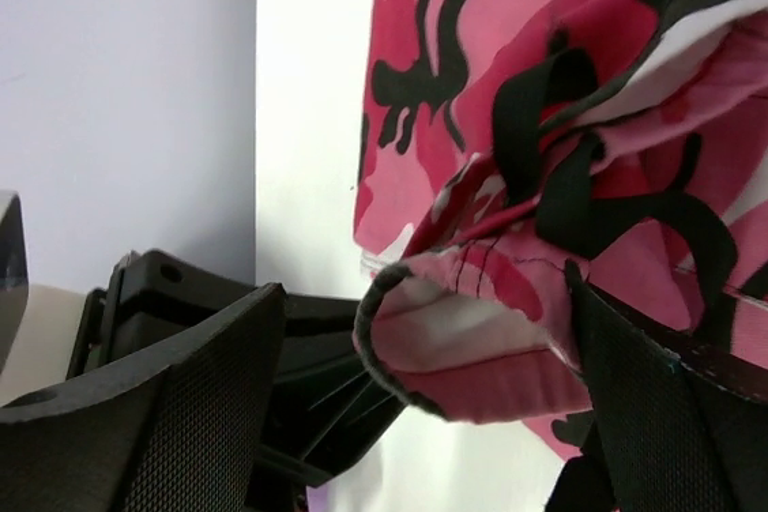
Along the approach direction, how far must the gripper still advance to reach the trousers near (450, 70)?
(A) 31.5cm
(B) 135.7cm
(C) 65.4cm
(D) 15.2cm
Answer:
D
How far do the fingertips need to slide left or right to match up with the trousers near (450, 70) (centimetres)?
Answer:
right by 1.1cm
